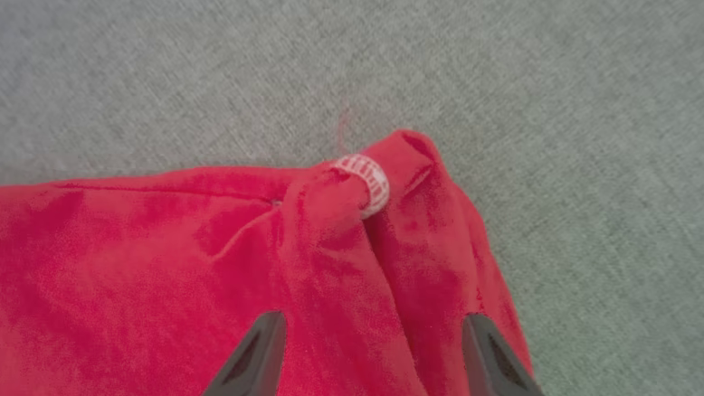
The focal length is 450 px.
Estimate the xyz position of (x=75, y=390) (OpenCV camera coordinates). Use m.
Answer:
(-0.086, 0.059, 0.134)

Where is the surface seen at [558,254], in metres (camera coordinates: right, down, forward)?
(0.057, 0.016, 0.122)

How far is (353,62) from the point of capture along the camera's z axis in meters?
0.139

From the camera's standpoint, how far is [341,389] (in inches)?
4.66

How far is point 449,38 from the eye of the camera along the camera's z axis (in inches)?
5.30

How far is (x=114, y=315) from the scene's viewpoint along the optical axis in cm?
13.4

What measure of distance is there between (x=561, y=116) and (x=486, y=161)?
0.079ft

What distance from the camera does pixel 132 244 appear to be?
133mm

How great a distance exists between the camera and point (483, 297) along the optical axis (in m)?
0.121

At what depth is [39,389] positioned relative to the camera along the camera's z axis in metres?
0.136

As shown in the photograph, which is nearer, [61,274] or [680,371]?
[680,371]

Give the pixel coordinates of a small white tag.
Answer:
[363,175]

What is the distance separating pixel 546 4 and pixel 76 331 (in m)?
0.171

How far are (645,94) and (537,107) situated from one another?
3.1 centimetres

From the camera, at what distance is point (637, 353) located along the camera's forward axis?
0.381 ft

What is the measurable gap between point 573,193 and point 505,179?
1.9cm

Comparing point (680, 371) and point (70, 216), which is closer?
point (680, 371)
